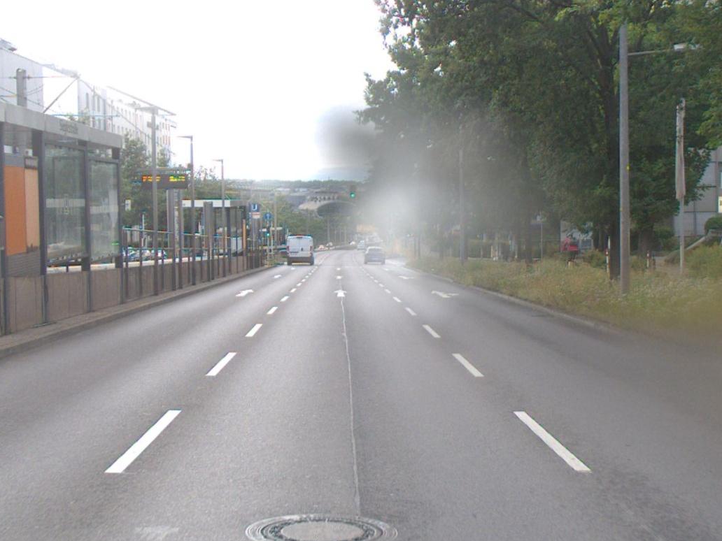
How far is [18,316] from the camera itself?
717 inches

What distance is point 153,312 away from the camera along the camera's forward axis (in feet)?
84.8

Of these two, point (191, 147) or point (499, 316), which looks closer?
point (499, 316)

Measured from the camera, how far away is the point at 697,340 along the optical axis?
54.4ft

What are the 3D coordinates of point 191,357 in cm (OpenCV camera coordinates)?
(-240, 117, 1600)

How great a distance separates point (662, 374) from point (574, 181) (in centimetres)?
1202

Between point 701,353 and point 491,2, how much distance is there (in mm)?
13052

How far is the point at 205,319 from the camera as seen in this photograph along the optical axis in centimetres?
2352

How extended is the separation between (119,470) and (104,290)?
1731cm

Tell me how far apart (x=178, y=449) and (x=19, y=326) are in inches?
408

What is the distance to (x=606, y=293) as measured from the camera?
24.6m

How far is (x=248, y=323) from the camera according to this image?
22.6 metres

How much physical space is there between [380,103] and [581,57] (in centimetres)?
3238

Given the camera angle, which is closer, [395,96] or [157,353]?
[157,353]

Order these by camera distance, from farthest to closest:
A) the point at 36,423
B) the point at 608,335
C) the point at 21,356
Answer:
1. the point at 608,335
2. the point at 21,356
3. the point at 36,423

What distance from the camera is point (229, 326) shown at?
21.7 m

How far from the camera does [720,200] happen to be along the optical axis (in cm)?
6703

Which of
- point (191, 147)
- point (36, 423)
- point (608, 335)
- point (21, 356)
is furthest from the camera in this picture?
point (191, 147)

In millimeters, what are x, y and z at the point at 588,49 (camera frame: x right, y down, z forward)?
(5288, -4874, 26087)

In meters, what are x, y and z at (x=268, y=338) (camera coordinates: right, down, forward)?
(-1.58, 1.11, 19.30)

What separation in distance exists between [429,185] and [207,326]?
3755 centimetres

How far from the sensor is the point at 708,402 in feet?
37.9

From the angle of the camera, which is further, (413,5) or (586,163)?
(586,163)
